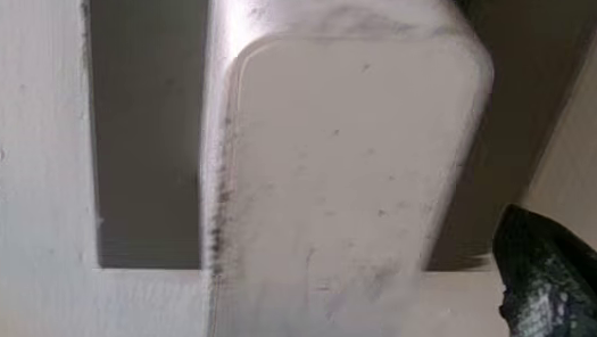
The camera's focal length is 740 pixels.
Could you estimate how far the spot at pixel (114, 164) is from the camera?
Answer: 14.4 cm
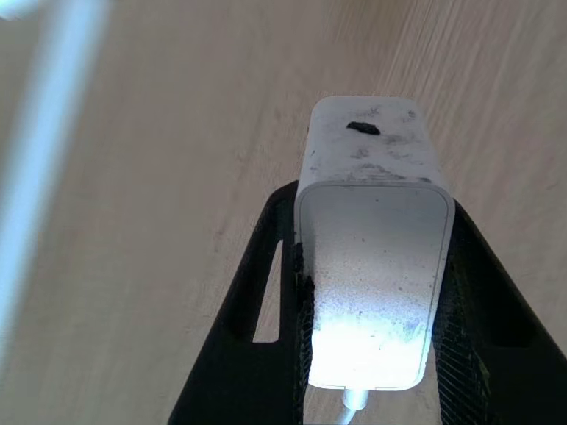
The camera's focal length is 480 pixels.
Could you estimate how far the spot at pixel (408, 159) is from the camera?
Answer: 9.3 cm
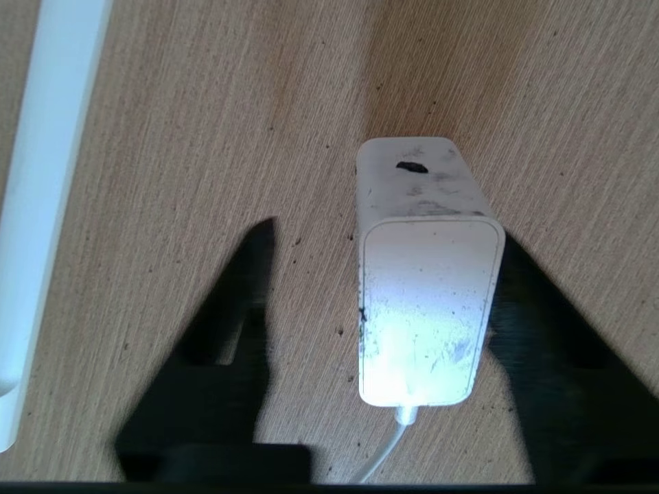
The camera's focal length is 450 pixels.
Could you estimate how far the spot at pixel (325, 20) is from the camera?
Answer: 12.4 cm
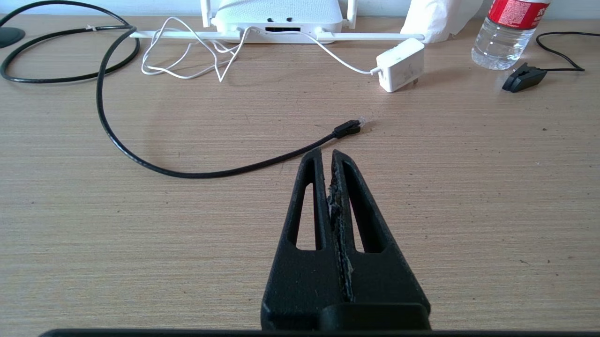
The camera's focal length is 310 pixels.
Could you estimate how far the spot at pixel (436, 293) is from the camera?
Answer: 24.5 cm
